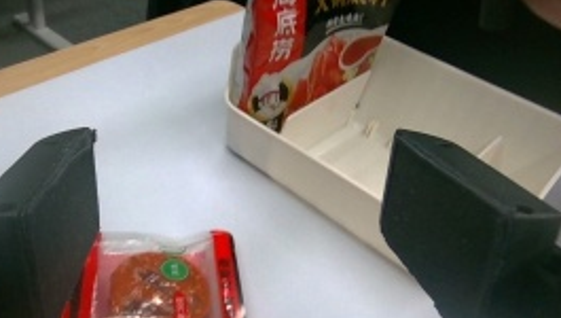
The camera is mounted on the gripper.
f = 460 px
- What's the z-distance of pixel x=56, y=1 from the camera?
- 2.006 m
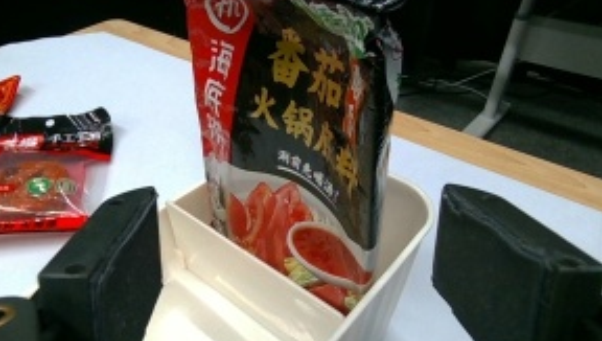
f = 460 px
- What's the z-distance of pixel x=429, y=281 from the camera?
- 0.300 m
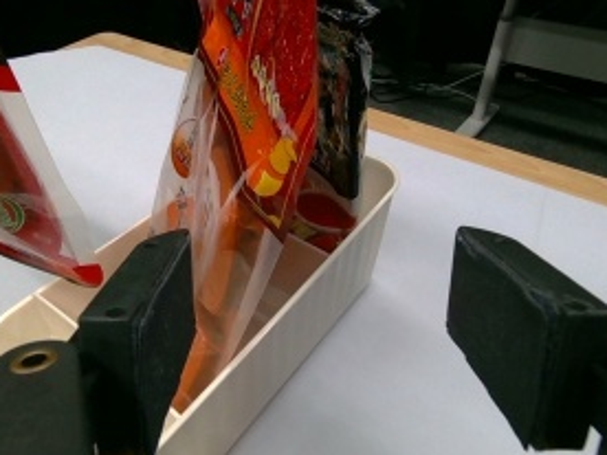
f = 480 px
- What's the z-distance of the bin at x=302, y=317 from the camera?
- 0.247 m
